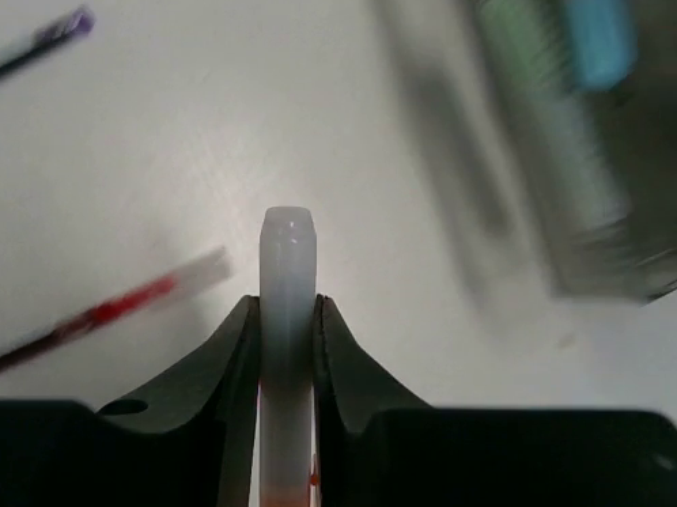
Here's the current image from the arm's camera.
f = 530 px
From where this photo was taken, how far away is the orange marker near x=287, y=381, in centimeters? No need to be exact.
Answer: 13 centimeters
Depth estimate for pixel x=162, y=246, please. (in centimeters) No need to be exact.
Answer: 25 centimeters
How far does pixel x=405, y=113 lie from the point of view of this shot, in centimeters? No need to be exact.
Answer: 29 centimeters
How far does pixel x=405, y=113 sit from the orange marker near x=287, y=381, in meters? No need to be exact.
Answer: 0.20 meters
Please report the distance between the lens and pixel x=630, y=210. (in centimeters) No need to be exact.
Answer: 31 centimeters
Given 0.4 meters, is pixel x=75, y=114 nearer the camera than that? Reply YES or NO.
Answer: YES
